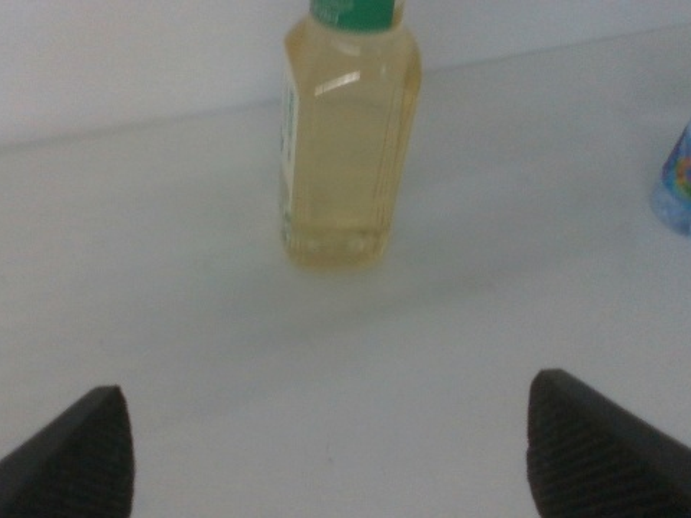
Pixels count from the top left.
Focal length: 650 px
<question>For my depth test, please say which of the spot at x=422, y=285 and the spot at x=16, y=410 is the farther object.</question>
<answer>The spot at x=422, y=285.</answer>
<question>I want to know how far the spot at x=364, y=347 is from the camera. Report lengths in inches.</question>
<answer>14.1 inches.</answer>
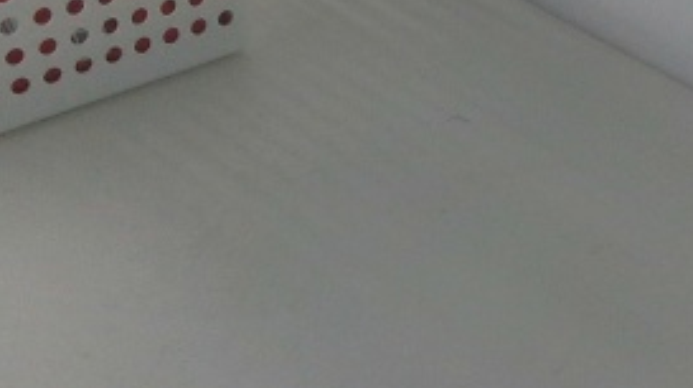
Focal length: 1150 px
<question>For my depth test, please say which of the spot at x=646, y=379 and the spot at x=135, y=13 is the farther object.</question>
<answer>The spot at x=135, y=13.</answer>
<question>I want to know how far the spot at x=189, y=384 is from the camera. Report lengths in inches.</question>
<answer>17.7 inches.</answer>
